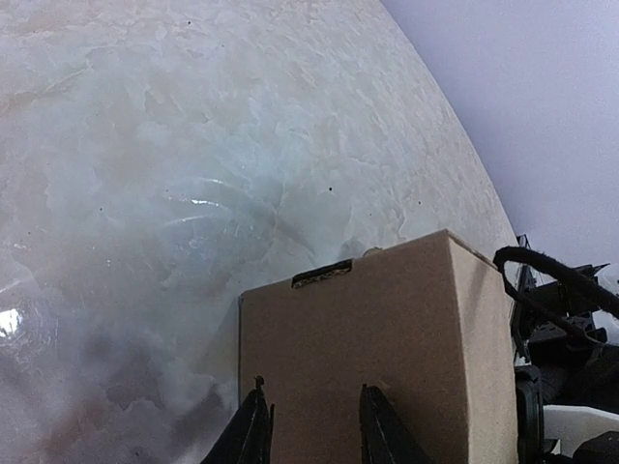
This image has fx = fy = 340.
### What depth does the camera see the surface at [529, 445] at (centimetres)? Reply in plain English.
From where the picture was taken, the surface at [529, 445] is about 10.8 cm away.

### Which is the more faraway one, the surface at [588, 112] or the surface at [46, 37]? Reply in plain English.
As for the surface at [588, 112] and the surface at [46, 37], the farther away is the surface at [588, 112].

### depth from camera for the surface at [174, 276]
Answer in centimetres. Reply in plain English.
Seen from the camera, the surface at [174, 276] lies at a depth of 14.2 cm.

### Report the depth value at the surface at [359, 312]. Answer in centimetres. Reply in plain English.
From where the picture was taken, the surface at [359, 312] is about 11.2 cm away.

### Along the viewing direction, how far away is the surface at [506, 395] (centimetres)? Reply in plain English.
The estimated depth of the surface at [506, 395] from the camera is 9.7 cm.

